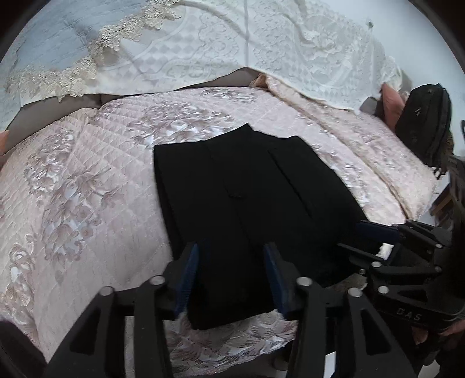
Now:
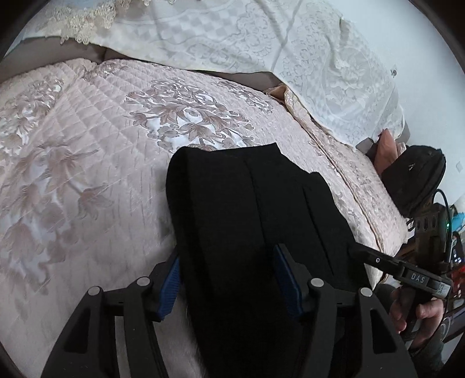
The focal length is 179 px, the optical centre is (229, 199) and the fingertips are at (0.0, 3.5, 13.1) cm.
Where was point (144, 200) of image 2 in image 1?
[144, 189]
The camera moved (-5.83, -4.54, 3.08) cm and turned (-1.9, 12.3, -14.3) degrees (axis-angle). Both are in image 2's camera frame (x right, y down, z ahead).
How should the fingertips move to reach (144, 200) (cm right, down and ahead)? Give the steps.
Same point in image 1: (144, 189)
Lens distortion: too large to triangulate
Depth by eye ≈ 12.7 cm
Right of the camera ≈ -6.5 cm
Down from the camera ≈ 0.1 cm
Offset = (right, down, depth) − fingertips = (-6.5, 0.1, 12.7) − (0.0, 3.5, 13.1) = (-6.5, -3.4, -0.4) cm
Would the fingertips close on that exact spot? no
